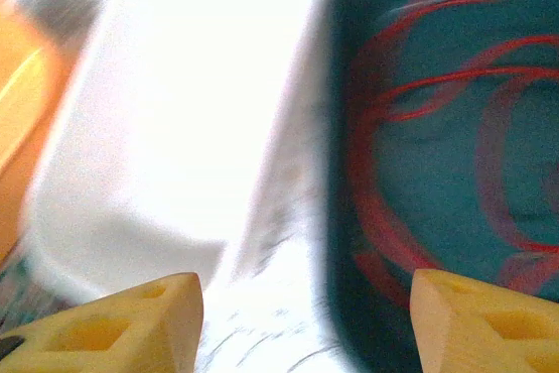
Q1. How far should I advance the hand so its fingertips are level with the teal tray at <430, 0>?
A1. Roughly 0.206 m.

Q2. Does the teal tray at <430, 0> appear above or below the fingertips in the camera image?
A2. Above.

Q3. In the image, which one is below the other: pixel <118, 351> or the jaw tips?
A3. Pixel <118, 351>.

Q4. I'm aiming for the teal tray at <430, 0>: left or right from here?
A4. Right.

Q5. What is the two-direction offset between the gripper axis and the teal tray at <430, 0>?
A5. Right by 0.086 m; up by 0.046 m.

